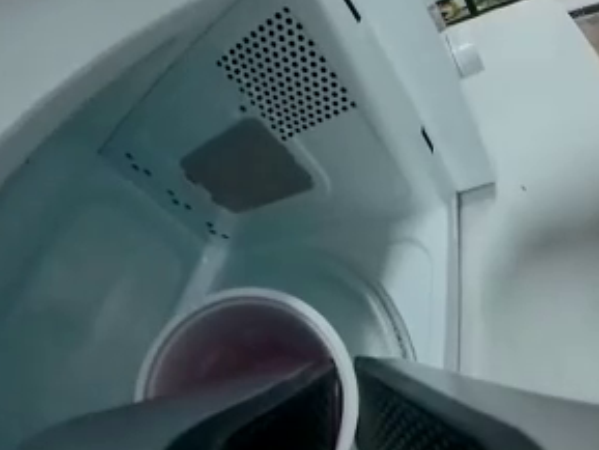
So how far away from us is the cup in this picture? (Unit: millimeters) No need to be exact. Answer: 119
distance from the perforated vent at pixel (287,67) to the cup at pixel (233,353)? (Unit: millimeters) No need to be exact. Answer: 145
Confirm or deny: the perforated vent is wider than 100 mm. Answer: No.
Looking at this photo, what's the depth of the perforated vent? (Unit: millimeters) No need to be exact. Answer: 161
